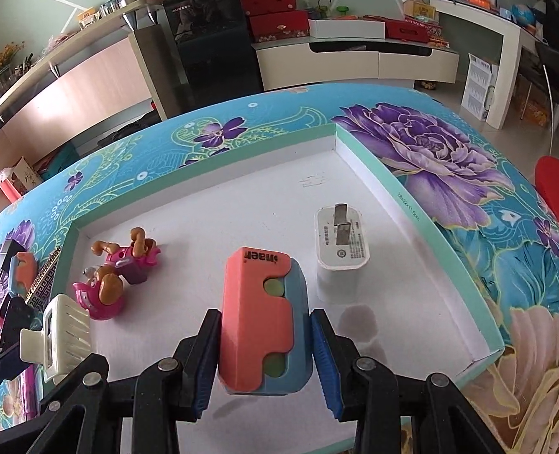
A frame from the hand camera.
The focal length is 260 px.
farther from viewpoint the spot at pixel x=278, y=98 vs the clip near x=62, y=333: the spot at pixel x=278, y=98
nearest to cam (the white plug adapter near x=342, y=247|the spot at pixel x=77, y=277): the white plug adapter near x=342, y=247
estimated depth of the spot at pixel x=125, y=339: 6 inches
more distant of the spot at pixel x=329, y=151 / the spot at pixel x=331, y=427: the spot at pixel x=329, y=151
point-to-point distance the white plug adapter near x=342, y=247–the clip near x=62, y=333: 6 inches
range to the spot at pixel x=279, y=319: 4 inches
